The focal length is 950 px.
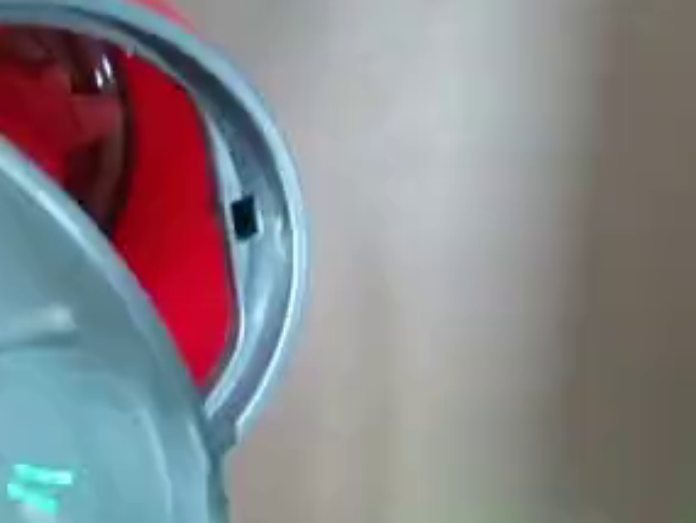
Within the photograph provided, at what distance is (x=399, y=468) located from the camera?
0.623 m

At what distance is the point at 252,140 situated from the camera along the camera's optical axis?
27.3 centimetres

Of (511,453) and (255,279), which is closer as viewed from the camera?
(255,279)

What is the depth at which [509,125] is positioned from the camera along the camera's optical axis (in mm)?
578

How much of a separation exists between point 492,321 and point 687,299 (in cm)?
18.4

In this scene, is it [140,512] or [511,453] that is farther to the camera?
[511,453]

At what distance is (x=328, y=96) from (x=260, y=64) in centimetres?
4.4

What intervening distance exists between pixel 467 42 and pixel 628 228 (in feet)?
0.649

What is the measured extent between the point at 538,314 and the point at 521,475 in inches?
4.99

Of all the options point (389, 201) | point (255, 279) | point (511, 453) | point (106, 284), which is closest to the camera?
point (106, 284)

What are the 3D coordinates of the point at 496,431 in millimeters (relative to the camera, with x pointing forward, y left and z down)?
(660, -102, 118)

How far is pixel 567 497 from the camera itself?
28.49 inches

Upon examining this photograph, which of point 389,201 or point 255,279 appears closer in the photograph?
point 255,279

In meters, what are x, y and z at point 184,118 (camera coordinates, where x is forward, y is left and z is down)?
(0.290, 0.051, -0.044)

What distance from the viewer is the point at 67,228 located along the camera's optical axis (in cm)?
17.8

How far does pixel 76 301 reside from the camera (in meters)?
0.181

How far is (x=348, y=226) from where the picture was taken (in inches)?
21.31

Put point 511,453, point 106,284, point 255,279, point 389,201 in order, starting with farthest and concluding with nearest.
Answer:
point 511,453, point 389,201, point 255,279, point 106,284

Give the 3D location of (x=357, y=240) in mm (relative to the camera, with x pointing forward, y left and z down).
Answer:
(548, -5, -12)

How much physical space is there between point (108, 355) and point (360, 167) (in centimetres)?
36.1

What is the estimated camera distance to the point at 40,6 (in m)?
0.235

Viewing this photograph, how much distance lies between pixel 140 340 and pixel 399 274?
40.0 cm

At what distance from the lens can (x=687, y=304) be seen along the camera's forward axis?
0.719 m
